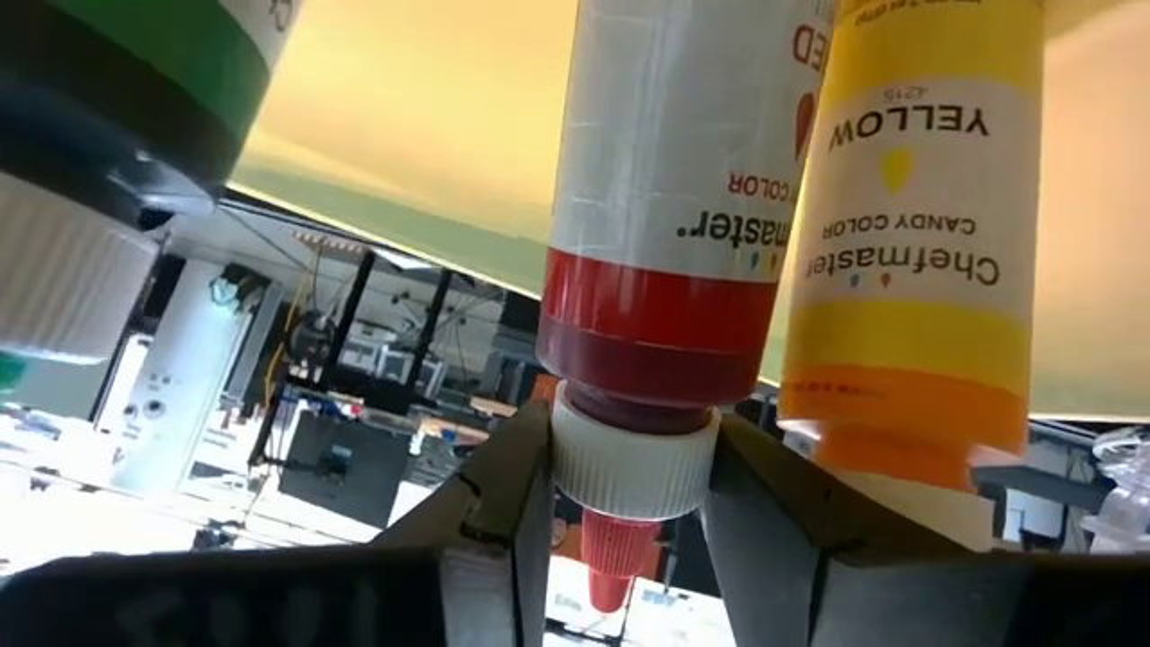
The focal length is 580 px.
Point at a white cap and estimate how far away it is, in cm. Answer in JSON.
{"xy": [633, 475], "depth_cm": 8.5}
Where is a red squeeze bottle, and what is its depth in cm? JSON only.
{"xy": [696, 72], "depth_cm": 6.9}
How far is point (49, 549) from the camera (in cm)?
414.6
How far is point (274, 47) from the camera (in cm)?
6.3
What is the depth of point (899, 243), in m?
0.083
